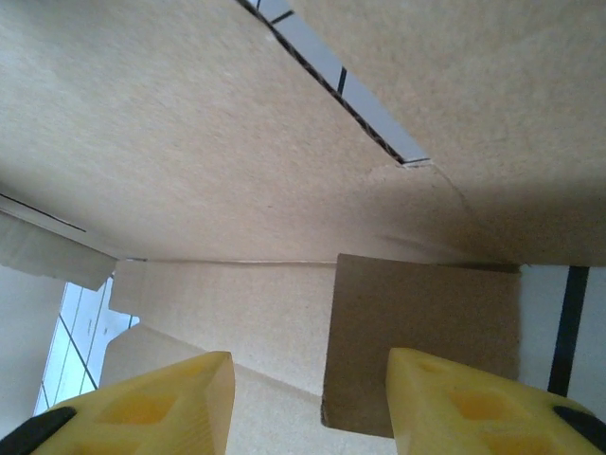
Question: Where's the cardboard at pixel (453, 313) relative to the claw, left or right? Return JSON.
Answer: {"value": "right"}

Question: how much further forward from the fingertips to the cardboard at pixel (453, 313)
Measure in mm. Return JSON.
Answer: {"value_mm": 12}

